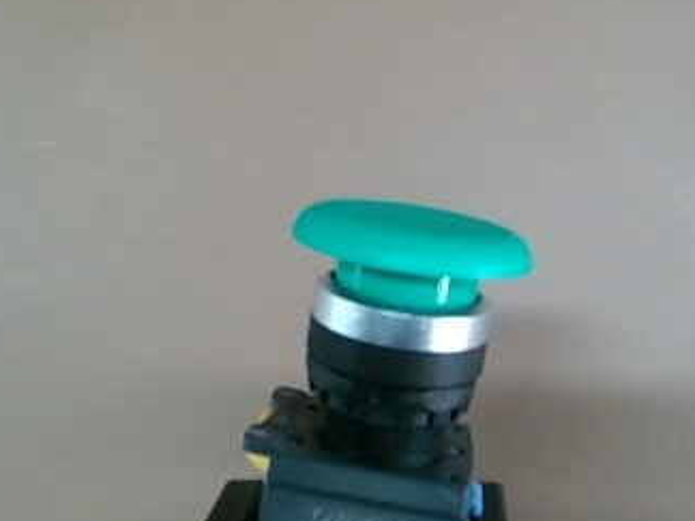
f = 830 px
At its longest, the green cap measures roughly 36 mm.
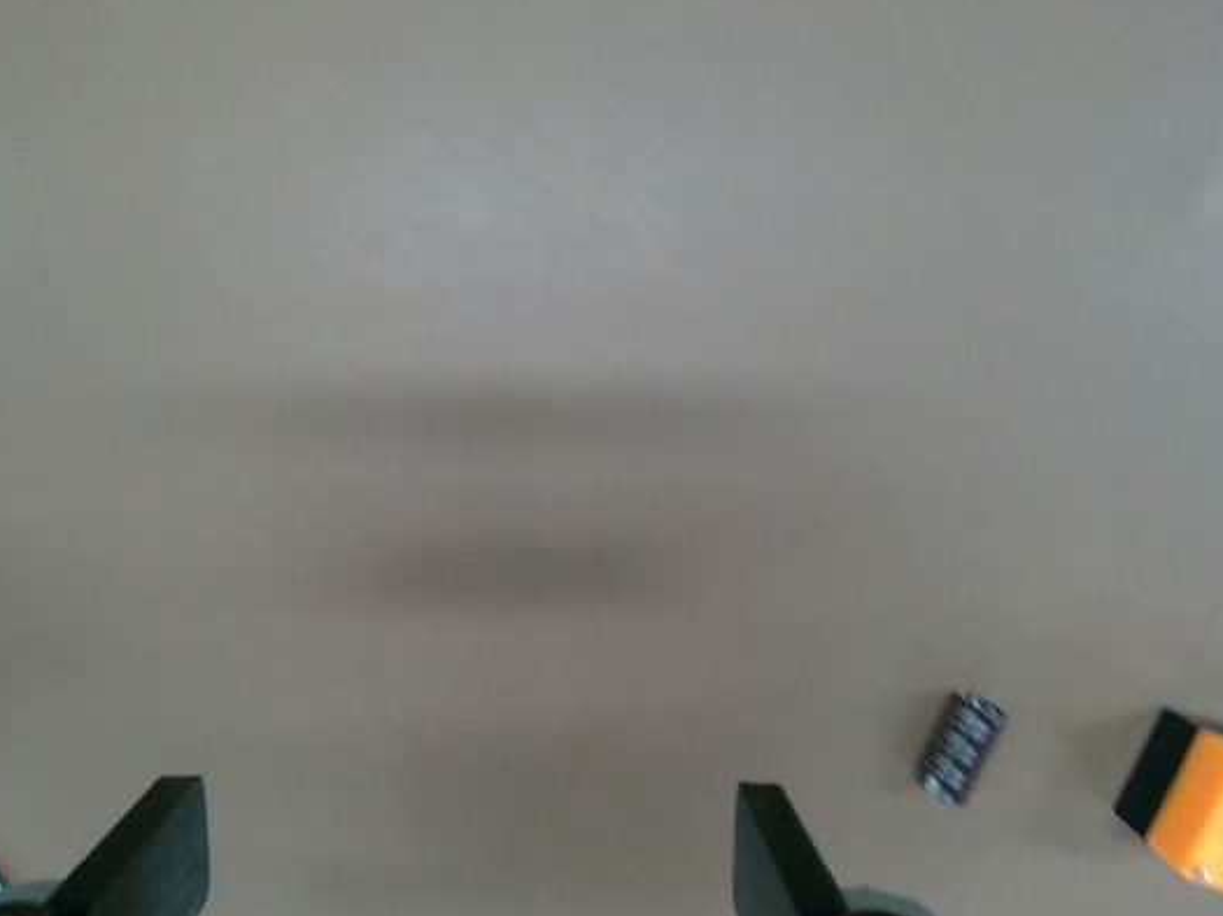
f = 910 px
At its longest, the small black cylinder measures roughly 65 mm.
